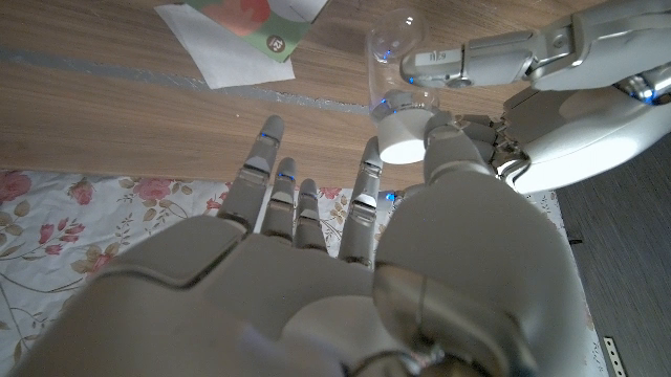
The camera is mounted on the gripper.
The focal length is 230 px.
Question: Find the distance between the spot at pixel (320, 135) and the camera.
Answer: approximately 0.396 meters

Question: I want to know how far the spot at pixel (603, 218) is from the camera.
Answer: approximately 1.419 meters

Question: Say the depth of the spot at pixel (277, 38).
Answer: approximately 0.145 meters

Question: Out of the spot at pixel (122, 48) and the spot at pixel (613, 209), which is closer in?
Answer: the spot at pixel (122, 48)

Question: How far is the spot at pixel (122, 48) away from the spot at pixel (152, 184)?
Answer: approximately 0.305 meters

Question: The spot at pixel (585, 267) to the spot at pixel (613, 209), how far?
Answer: approximately 0.365 meters

